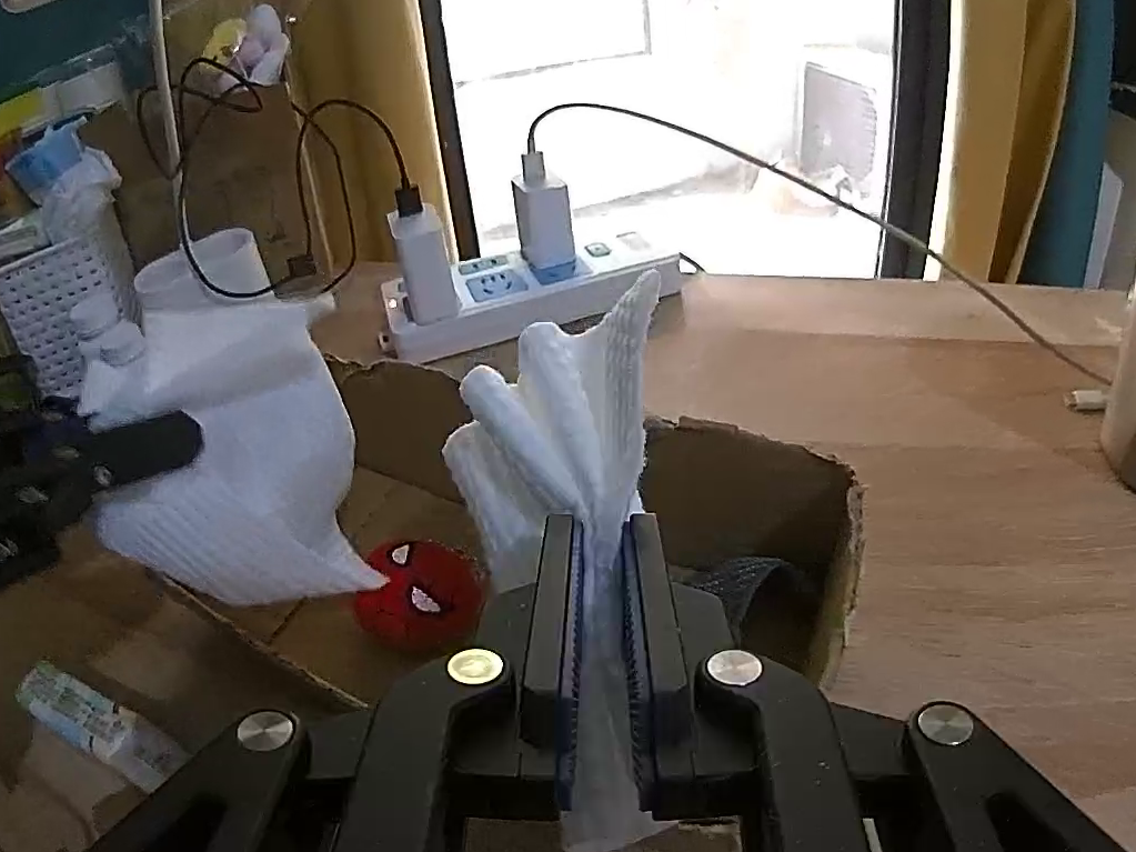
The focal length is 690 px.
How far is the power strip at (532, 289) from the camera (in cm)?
44.1
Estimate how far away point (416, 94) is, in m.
0.54
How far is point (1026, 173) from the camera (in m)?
0.83
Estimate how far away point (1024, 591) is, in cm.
22.8
